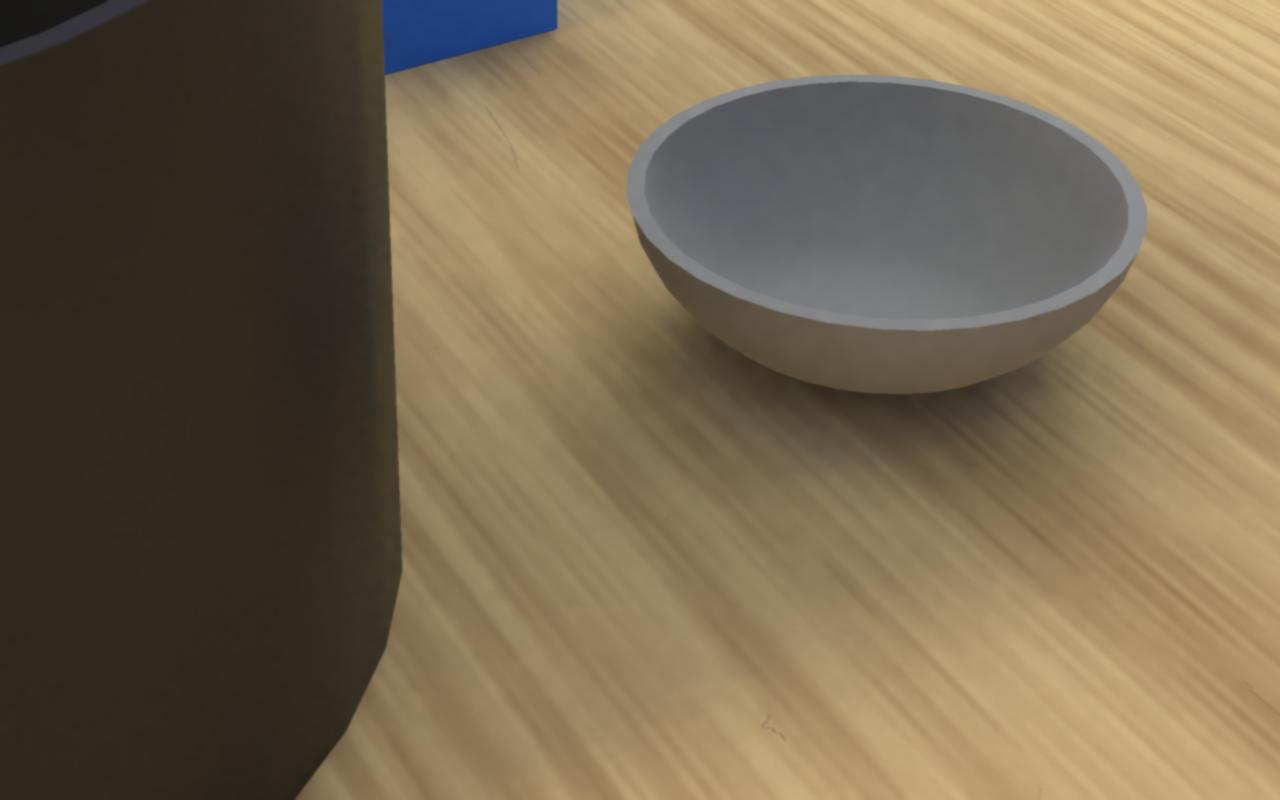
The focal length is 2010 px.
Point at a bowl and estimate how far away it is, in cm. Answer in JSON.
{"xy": [884, 228], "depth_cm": 37.0}
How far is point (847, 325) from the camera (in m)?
0.30
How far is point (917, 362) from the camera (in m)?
0.31
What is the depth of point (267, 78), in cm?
20.5
